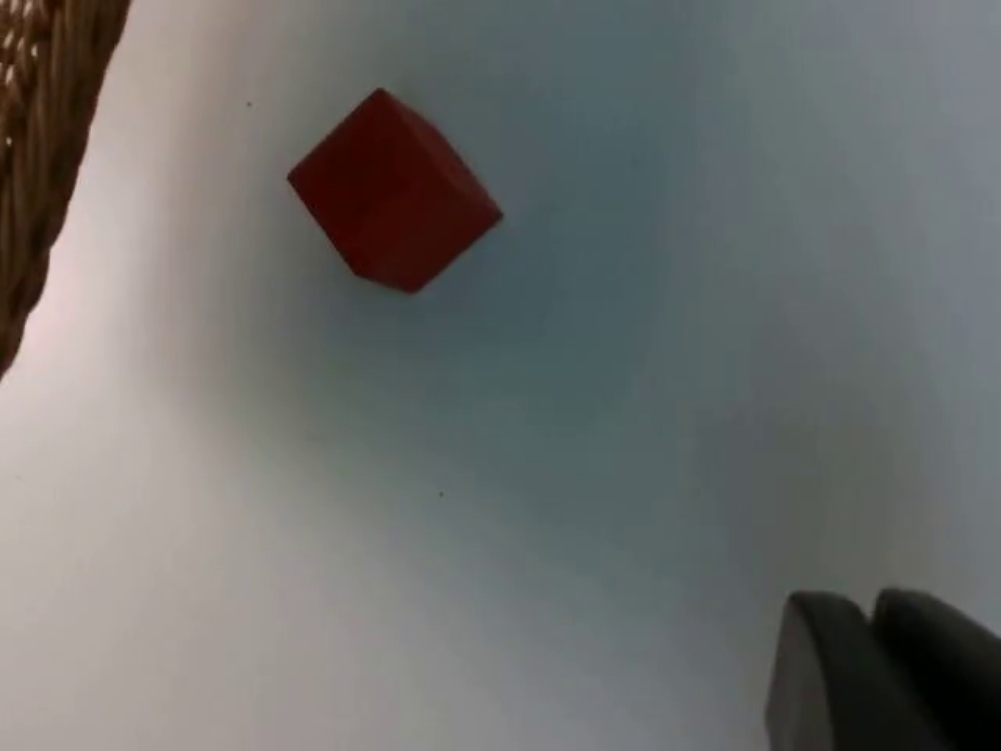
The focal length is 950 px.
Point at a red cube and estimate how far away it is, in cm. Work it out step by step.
Location: (387, 188)
Edge pixels: (334, 131), (449, 263)
Apparent span = sqrt((449 - 334)**2 + (263 - 131)**2) = 175 px
Actual span ~ 6.6 cm
Depth = focal length * actual span / apparent span = 950 * 6.6 / 175 = 35.8 cm
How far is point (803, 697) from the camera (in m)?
0.106
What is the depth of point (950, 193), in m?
0.324
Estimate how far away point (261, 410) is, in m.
0.419
